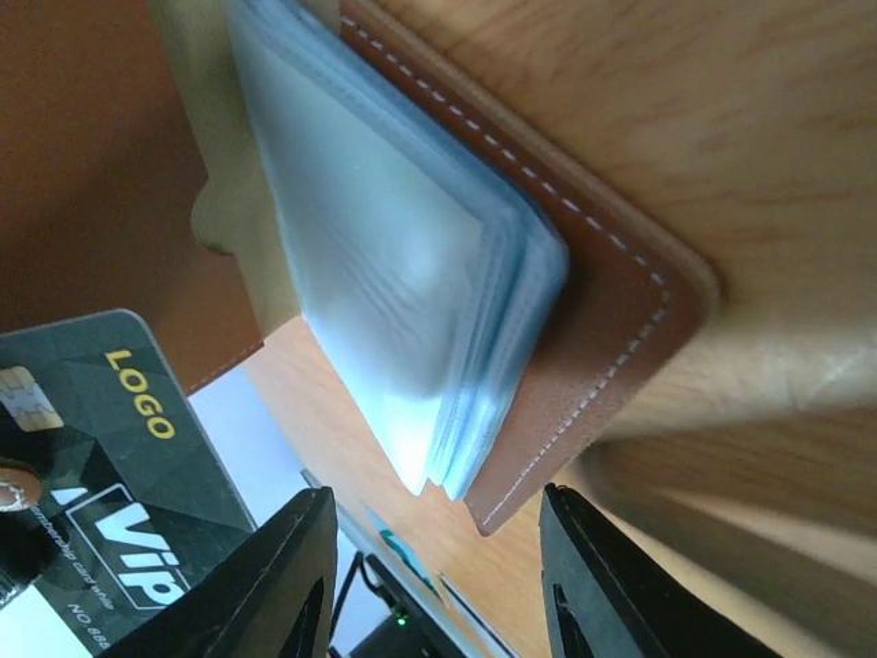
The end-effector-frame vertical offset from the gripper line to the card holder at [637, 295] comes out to 0.049 meters up.
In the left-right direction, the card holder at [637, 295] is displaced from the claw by 0.022 meters right.
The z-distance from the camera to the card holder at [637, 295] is 0.059 meters.
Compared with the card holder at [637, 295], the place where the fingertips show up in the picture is lower.
